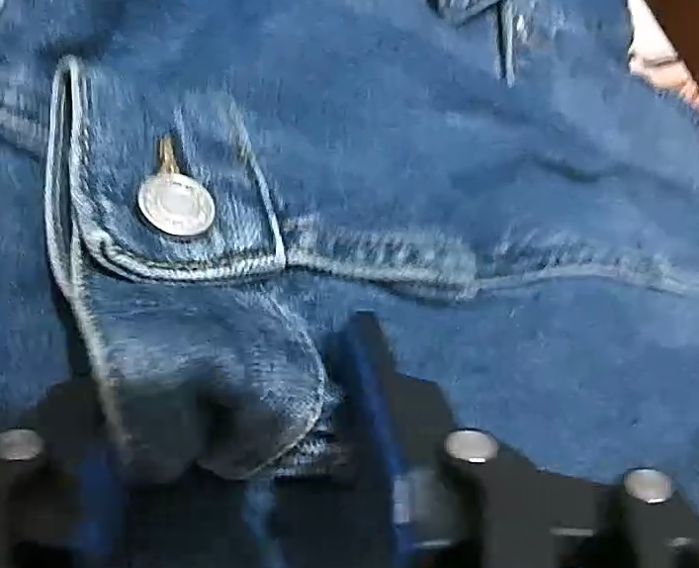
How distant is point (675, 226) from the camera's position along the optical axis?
0.283m

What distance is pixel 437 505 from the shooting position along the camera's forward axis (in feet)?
0.260

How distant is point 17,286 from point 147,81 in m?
0.062

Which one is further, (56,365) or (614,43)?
(614,43)

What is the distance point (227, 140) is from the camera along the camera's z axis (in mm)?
147

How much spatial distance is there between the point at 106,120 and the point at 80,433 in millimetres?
74

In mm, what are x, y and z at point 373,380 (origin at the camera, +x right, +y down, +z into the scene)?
(4, 17, 105)

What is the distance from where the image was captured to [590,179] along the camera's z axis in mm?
248

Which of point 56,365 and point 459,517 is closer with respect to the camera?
point 459,517

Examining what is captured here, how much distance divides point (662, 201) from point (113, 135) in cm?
27.4

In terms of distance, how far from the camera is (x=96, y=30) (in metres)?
0.131

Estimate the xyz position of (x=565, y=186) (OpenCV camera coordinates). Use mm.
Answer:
(87, -36, 230)

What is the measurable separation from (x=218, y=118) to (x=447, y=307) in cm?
8.0

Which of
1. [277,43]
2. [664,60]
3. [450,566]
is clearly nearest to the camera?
[450,566]

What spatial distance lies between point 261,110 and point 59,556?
0.420 feet

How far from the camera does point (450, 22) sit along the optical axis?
0.784 ft

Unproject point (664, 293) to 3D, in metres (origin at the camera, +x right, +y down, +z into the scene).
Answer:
(0.134, 0.009, 0.235)

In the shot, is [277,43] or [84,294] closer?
[84,294]

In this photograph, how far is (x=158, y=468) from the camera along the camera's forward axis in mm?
105

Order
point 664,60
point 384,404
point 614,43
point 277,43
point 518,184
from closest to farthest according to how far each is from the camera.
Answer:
point 384,404, point 277,43, point 518,184, point 614,43, point 664,60

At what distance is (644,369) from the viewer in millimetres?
202

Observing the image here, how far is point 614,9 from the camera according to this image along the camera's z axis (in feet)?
1.001

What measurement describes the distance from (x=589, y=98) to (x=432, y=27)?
3.96 inches
